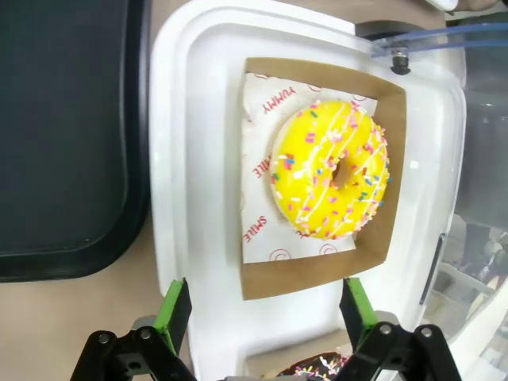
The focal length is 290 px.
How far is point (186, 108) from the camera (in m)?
0.156
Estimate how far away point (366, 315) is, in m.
0.107
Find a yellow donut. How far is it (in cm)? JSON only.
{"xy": [329, 132], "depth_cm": 16.2}
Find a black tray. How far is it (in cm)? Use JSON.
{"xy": [75, 190], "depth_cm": 15.1}
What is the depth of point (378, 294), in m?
0.285
